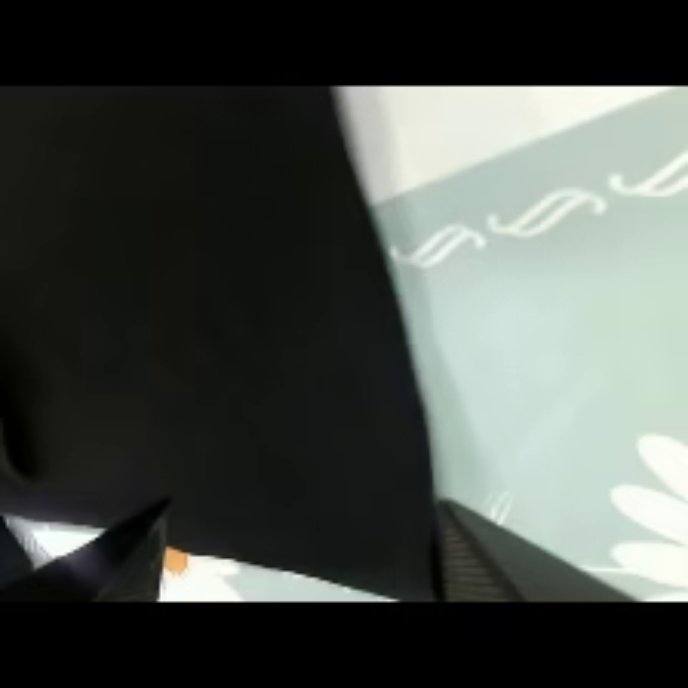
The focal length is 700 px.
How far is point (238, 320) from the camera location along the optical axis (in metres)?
0.29

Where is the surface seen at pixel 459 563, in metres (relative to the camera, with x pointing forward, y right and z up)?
(0.177, 0.040, -0.046)

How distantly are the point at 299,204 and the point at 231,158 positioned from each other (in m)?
0.03

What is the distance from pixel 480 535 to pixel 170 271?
179mm

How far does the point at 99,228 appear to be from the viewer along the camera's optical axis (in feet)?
0.99

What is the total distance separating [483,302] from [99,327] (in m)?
0.18

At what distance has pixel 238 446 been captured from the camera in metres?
0.32

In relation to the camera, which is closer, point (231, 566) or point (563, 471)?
point (563, 471)

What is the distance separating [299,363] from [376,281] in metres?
0.05

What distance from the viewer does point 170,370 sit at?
1.048ft

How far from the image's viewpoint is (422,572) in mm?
296

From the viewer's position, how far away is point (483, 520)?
0.583 feet

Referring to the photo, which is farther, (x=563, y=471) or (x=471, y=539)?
(x=563, y=471)

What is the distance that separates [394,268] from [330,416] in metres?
0.07

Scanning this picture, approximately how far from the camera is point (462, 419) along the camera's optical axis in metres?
0.25

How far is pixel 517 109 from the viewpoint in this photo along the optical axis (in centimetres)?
19.8

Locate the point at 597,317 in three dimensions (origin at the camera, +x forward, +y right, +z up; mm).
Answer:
(208, 88, 19)

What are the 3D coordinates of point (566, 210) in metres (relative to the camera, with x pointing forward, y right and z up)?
(0.201, 0.076, 0.049)

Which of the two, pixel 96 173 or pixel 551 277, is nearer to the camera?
pixel 551 277

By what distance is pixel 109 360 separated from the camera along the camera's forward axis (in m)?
0.34

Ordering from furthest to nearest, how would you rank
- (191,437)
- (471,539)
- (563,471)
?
(191,437) → (563,471) → (471,539)

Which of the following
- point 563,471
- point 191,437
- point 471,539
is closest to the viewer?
point 471,539

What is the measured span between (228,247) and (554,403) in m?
0.13
